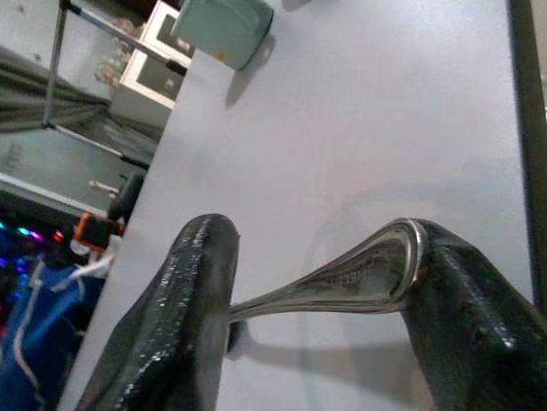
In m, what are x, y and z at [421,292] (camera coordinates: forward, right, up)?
(0.081, 0.031, -0.018)

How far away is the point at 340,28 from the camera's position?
23.9 centimetres

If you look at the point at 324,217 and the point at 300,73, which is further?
the point at 300,73

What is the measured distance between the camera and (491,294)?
6.4 centimetres

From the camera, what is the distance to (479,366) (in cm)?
6.0

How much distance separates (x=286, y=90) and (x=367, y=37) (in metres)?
0.08

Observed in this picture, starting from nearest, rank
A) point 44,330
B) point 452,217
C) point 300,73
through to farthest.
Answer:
point 452,217
point 300,73
point 44,330

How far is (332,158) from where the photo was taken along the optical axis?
0.608 feet

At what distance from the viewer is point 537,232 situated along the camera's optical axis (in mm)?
95

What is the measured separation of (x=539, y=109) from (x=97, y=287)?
2.658 feet

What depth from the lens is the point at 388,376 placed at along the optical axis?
10.8 cm

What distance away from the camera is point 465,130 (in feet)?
0.41

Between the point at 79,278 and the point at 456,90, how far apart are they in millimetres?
792

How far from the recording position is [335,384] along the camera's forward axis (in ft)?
0.42

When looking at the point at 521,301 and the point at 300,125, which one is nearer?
the point at 521,301

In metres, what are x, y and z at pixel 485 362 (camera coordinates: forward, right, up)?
(0.059, 0.032, -0.024)

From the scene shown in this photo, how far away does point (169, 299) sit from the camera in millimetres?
65

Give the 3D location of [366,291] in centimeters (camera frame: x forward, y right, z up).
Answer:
(9.0, 2.1, -1.9)

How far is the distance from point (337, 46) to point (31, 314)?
728mm

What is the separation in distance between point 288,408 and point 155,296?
3.86 inches

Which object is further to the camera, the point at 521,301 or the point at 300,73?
the point at 300,73

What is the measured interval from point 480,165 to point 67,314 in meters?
0.80

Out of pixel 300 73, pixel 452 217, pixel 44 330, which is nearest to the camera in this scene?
pixel 452 217
